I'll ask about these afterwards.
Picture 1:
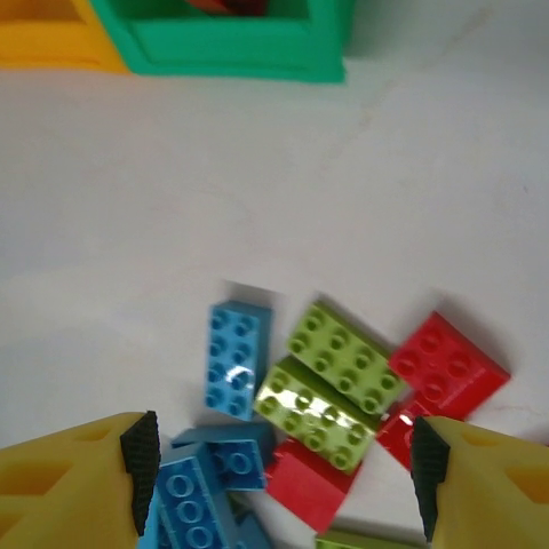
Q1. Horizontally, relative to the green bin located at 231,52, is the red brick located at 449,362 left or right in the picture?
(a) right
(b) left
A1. a

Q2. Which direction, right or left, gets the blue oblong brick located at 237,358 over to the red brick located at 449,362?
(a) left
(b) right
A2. b

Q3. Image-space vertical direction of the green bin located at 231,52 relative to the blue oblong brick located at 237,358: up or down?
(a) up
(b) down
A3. a

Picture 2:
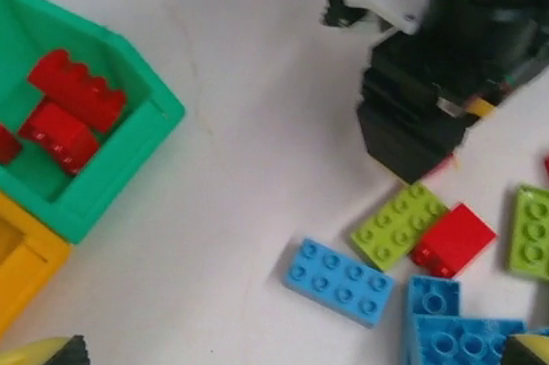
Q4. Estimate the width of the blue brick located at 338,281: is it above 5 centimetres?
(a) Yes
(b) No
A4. b

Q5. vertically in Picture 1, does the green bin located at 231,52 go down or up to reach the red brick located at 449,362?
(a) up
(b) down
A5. b

